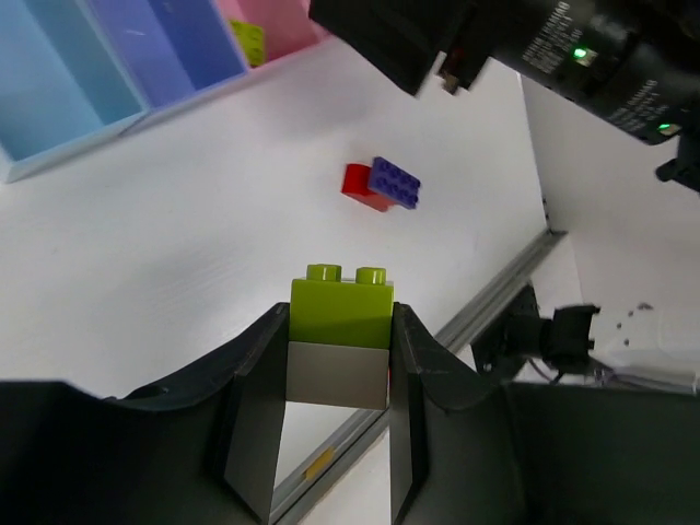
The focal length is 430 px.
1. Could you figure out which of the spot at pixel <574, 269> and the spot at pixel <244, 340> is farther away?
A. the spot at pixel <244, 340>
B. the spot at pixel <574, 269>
B
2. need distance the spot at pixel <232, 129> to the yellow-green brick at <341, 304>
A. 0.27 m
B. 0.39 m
A
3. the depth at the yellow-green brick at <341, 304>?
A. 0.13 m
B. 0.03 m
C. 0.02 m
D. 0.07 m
A
